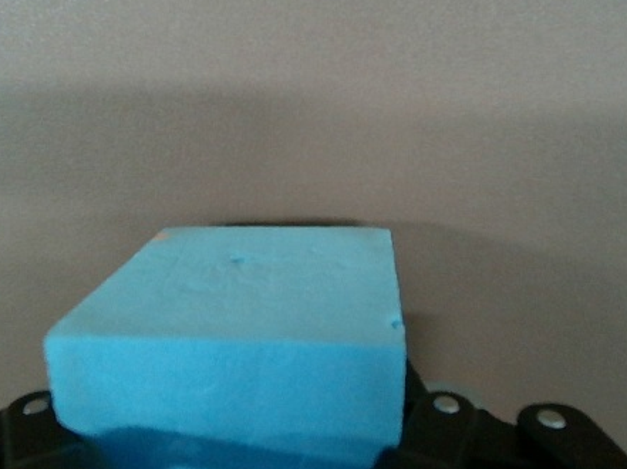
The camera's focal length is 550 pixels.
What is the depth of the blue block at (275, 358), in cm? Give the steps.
True span ≈ 6.0 cm
Opposite edges: (47, 358), (404, 358)
Apparent span = 404 - 47 = 357 px
Depth = focal length · true span / apparent span = 550 · 6.0 / 357 = 9.2 cm
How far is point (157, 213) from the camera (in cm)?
16.5
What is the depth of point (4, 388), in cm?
18.0
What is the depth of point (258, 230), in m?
0.147
